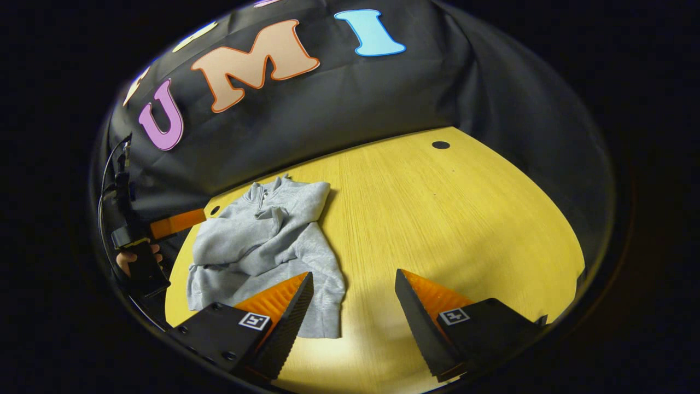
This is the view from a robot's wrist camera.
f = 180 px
Input: Does the camera see the surface at <347, 119> from a shorter distance than the sleeve at <235, 241>?
Output: no
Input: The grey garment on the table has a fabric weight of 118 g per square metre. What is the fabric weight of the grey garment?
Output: Its fabric weight is 118 g per square metre.
Input: Need depth of the sweatshirt at <262, 241> from the camera. Measure in centimeters. Reply in plain English.
Output: Estimated at 27.8 centimeters.
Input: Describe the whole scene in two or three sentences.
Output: A grey sweatshirt lies partly folded on a light wooden table, seen through a fisheye lens. Black and orange gripper jaws reach in from the bottom, and a hand holds another gripper device at the left. Behind the table hangs a black cloth decorated with large colourful letters.
Input: does the surface at <454, 243> exceed 40 centimeters in distance from the camera
Output: no
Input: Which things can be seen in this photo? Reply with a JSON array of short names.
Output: ["grey sweatshirt", "wooden table", "black and orange gripper jaws", "another gripper device", "hand", "black cloth backdrop", "colourful letters"]
Input: Along the viewing direction, how far away is the surface at <409, 128> in centimeters? Reply in plain English.
Output: That's 53.7 centimeters.
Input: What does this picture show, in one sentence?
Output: It shows a grey sweatshirt on a wooden table in front of a black backdrop with colourful letters, with gripper jaws in the foreground.
